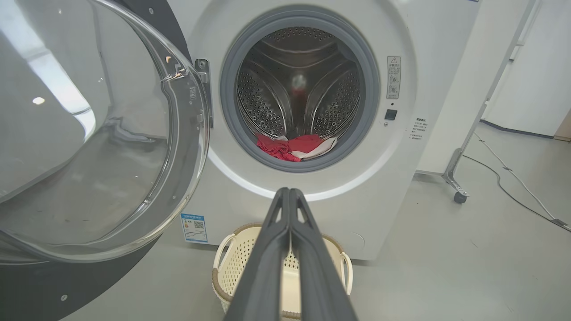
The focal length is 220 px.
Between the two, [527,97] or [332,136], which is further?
[527,97]

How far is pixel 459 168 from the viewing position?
4.625ft

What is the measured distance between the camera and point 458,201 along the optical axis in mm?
1040

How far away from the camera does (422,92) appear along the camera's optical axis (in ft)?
1.32

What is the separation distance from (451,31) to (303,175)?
0.38 metres

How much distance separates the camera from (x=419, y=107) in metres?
0.41

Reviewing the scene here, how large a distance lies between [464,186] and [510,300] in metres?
0.76

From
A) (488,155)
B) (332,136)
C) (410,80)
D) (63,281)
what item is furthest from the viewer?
(488,155)

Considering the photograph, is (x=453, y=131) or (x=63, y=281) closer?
(x=63, y=281)

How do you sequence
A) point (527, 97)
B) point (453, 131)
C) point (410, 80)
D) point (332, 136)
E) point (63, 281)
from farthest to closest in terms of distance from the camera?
1. point (527, 97)
2. point (453, 131)
3. point (332, 136)
4. point (410, 80)
5. point (63, 281)

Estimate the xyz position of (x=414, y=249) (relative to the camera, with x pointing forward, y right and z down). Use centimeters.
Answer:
(74.5, 43.8, 26.9)

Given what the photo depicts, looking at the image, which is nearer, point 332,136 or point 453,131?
point 332,136

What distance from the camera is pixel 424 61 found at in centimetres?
37.8

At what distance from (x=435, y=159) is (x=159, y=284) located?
1.26m

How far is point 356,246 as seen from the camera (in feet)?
1.98

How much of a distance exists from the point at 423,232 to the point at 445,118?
1.783 feet

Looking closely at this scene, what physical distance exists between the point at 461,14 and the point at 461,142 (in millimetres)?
912

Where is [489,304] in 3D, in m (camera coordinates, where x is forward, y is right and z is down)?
(0.584, 0.568, 0.374)

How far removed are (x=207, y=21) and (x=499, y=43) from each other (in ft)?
3.64

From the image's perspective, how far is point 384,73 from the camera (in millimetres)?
406

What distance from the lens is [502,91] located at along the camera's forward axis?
2.40 m

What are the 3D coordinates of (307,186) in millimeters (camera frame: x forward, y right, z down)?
(526, 48, 36)

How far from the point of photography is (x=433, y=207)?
3.225 ft
